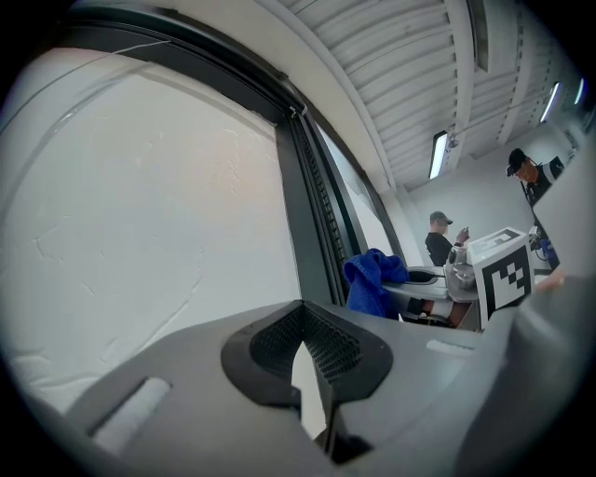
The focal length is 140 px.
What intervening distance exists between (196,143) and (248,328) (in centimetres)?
25.2

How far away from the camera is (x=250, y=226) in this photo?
196 mm

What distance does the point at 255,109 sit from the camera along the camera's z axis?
30.9 cm

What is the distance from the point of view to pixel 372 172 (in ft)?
6.398

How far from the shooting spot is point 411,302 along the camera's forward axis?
0.369 feet

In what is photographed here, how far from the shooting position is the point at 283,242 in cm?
23.6

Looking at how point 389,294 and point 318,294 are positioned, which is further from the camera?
point 318,294

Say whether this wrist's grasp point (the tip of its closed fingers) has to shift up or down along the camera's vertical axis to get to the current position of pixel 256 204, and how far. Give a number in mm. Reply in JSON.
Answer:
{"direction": "up", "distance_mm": 103}

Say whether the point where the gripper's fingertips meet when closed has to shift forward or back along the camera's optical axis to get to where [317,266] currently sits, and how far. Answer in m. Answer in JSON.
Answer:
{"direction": "forward", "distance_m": 0.102}

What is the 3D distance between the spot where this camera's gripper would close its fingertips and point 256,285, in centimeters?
8.8

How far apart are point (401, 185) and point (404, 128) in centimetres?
159.5

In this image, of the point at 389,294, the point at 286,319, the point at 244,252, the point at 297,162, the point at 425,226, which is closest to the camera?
the point at 286,319

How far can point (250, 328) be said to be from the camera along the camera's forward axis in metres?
0.065

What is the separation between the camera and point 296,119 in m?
0.328

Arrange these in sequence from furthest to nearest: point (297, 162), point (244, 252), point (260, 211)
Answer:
point (297, 162)
point (260, 211)
point (244, 252)

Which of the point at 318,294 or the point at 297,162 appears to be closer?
the point at 318,294

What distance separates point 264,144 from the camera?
299 millimetres

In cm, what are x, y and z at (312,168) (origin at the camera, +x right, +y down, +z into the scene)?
(2.3, -13.2, 26.2)

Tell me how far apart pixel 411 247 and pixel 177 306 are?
2.777 m

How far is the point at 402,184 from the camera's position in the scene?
2721 mm

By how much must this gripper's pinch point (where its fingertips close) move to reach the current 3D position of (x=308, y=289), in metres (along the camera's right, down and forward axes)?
(0.005, 0.032, 0.103)

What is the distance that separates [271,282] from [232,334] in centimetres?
13.1

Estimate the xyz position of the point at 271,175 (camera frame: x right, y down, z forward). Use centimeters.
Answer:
(-6.1, -12.5, 27.9)

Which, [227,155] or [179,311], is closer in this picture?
[179,311]

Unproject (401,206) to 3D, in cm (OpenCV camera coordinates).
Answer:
(214.3, -61.1, 258.5)

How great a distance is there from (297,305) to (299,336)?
2.8 centimetres

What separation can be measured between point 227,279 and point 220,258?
25 mm
